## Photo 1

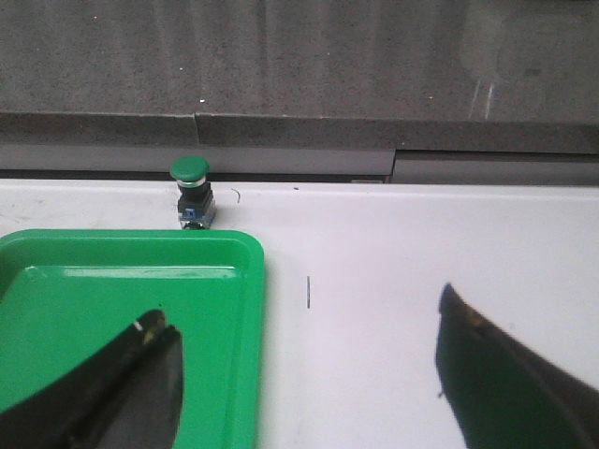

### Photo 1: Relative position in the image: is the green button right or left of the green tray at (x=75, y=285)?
Right

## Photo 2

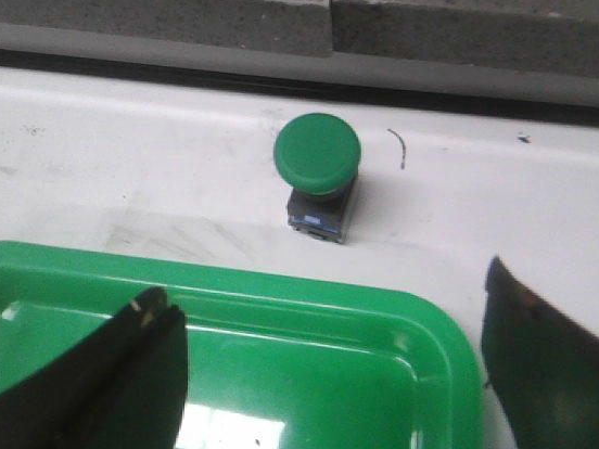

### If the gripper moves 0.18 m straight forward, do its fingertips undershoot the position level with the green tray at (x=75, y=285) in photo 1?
Yep

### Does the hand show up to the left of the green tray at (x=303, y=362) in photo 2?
Nope

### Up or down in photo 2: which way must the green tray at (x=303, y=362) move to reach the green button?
Up

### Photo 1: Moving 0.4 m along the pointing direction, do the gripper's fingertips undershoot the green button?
Nope

